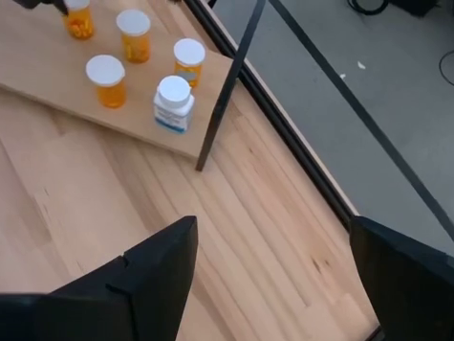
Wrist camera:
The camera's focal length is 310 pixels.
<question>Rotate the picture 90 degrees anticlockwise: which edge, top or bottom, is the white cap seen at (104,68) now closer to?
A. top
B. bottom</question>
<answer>B.</answer>
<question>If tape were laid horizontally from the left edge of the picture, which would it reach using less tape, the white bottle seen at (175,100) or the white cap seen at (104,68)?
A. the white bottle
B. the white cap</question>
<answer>B.</answer>
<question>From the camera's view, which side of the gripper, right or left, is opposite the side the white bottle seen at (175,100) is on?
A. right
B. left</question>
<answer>A.</answer>
